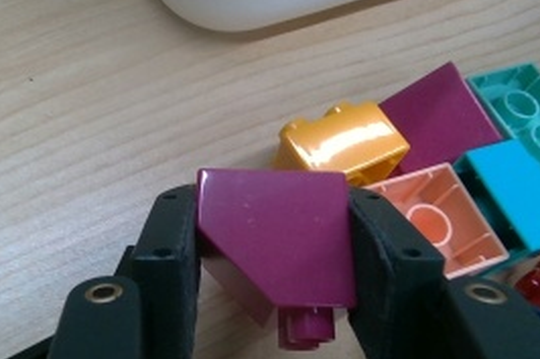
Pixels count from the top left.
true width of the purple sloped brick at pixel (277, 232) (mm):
31
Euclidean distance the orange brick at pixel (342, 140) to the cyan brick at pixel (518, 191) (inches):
2.0
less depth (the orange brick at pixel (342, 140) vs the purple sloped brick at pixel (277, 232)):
purple sloped brick
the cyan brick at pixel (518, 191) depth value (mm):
119
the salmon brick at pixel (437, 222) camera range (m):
0.126
